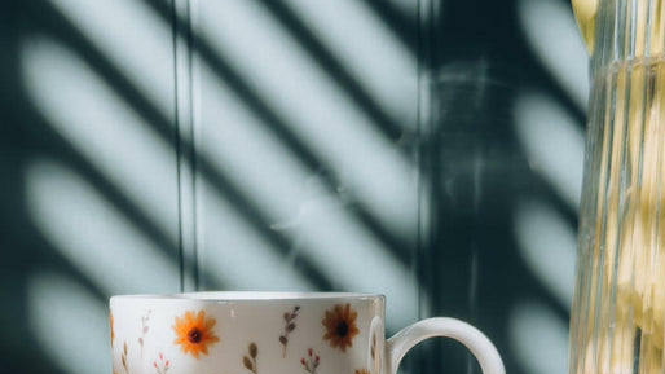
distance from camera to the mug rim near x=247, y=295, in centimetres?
48.4 cm
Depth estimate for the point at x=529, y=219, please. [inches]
24.0 in
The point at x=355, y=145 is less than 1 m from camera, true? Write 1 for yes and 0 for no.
1
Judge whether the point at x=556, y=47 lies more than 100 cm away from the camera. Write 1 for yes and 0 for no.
0
